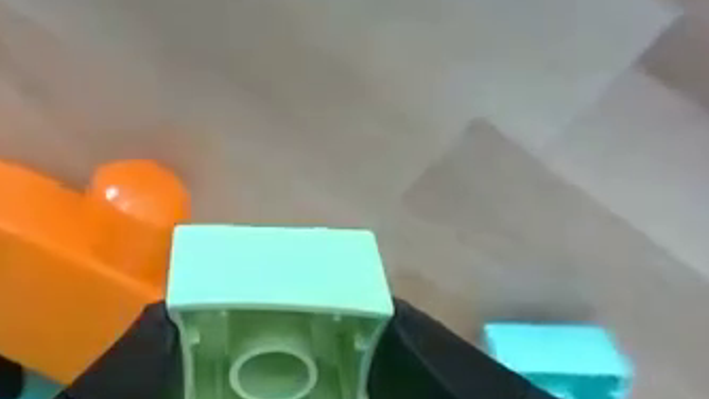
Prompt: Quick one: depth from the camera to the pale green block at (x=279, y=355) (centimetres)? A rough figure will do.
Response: 11 cm

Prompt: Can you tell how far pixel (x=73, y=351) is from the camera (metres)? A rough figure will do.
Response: 0.16 m

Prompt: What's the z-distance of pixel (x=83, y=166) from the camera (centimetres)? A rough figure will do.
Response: 18 cm

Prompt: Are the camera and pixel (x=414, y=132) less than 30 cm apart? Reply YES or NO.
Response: YES

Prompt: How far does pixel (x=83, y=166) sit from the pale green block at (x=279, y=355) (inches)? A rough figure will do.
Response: 4 in

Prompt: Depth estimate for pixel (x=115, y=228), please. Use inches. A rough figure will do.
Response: 6 in

